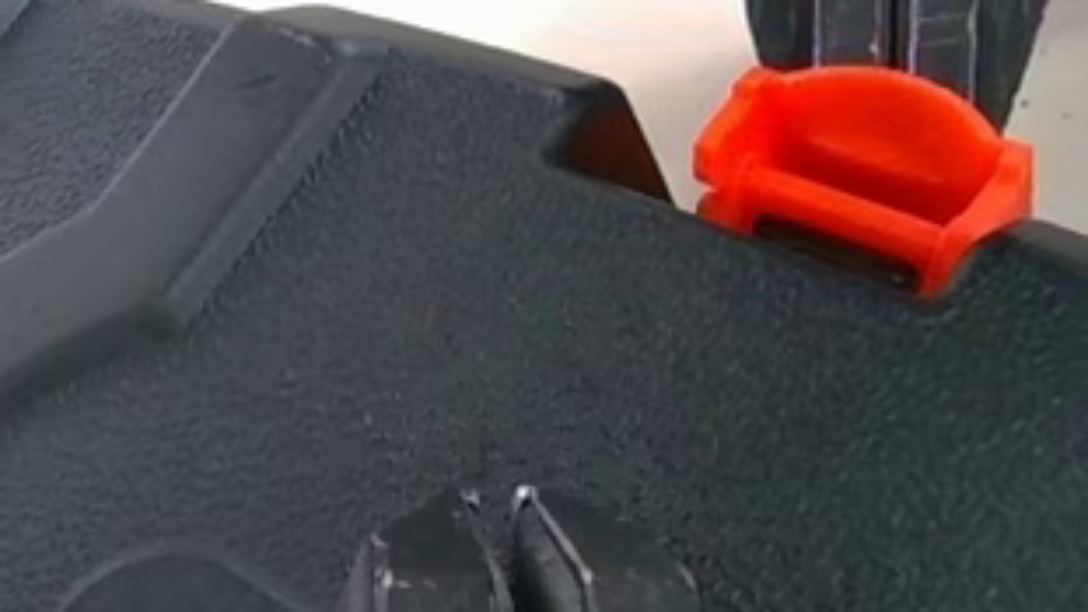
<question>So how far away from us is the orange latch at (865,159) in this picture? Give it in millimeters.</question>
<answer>122</answer>
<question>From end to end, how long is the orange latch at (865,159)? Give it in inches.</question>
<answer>1.1</answer>
